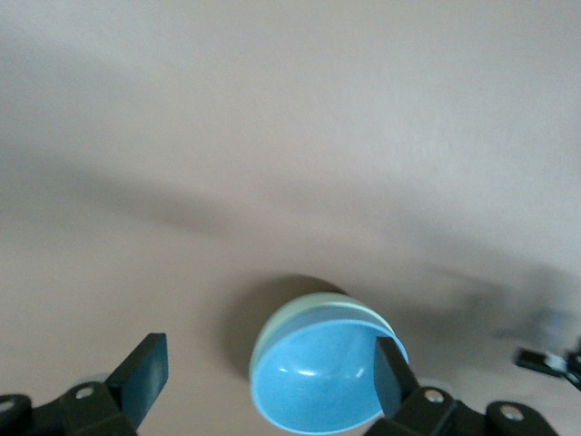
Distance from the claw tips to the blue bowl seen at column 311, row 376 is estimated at 206 mm.
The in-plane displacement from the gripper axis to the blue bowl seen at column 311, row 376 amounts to 28 mm to the right and 106 mm down.
